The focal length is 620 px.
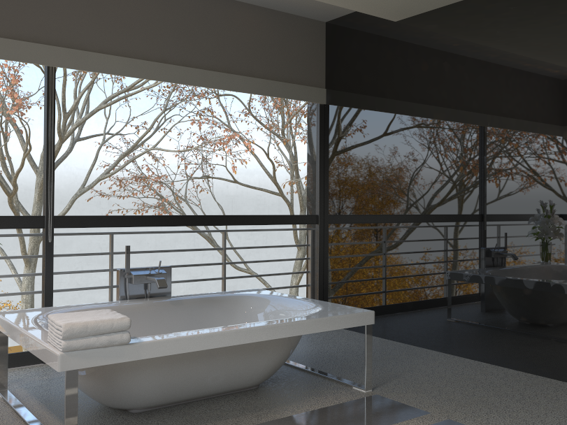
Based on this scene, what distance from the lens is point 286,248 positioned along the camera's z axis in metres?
7.83

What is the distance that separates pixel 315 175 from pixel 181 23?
569 centimetres

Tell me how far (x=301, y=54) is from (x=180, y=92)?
14.2 meters

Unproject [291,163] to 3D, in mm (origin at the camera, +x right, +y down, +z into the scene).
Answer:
(308, -1768, 22491)

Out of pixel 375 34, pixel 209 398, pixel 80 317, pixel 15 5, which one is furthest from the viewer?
pixel 375 34

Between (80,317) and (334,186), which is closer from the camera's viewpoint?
(80,317)

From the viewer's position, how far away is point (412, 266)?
522 cm

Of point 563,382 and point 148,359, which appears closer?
point 148,359

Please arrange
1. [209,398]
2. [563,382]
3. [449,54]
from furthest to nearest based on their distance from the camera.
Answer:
[449,54]
[563,382]
[209,398]

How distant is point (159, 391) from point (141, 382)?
145 millimetres

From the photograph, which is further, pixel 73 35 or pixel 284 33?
pixel 284 33

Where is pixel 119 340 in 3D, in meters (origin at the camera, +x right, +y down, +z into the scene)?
(-0.76, 0.59, 2.91)

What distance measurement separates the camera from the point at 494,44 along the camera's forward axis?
4.56m

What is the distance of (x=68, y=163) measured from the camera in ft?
20.4

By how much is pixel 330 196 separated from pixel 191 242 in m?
1.76

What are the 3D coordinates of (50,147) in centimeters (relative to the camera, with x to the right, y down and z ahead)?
(-171, -48, 458)

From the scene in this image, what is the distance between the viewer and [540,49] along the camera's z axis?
4.26 meters

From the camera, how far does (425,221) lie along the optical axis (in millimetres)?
5101

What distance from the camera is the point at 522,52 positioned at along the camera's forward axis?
4373 millimetres

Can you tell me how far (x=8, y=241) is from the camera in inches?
229

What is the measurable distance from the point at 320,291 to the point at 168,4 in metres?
3.01

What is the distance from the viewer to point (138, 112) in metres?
6.74

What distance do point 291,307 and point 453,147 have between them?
1816 millimetres
